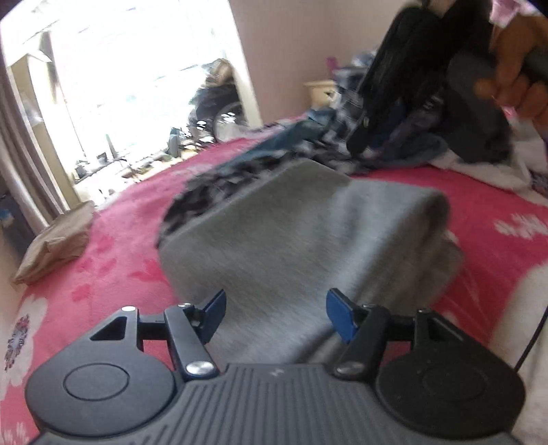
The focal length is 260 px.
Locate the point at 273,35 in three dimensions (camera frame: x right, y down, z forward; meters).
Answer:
(-0.018, -1.413, 1.402)

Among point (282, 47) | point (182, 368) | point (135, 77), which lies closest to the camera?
point (182, 368)

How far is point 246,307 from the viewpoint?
0.636ft

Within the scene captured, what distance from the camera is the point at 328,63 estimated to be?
4.517 ft

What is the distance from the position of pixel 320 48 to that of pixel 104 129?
264.6cm

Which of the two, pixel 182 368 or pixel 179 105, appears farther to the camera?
pixel 179 105

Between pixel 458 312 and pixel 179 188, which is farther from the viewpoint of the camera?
pixel 179 188

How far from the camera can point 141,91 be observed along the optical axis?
2.514 metres

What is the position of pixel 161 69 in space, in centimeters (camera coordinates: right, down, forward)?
(-143.3, -209.0, 249.0)

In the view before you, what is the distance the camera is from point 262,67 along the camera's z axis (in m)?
1.517

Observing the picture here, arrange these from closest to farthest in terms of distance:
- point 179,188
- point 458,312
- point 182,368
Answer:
point 182,368 → point 458,312 → point 179,188

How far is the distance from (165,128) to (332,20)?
7.746ft

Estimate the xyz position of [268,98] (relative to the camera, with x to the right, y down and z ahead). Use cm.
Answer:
(-5.0, -98.2, 164.6)

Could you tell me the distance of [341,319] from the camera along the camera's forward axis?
111 millimetres

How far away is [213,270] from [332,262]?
0.108 meters

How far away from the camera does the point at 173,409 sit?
0.044m

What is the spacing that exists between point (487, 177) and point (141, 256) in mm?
579

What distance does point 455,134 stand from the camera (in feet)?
1.173

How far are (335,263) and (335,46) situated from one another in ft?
6.609

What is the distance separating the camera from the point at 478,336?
5.89 inches

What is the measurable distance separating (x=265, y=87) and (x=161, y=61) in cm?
196.7

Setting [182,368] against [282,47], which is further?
[282,47]

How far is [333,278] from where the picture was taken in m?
0.181
